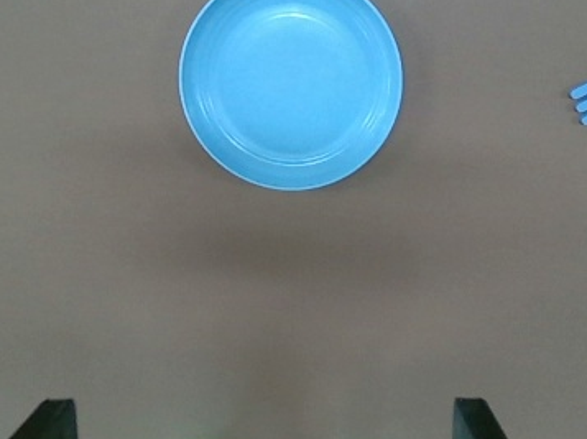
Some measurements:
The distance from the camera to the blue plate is 581 mm.
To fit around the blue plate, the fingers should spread 198 mm.
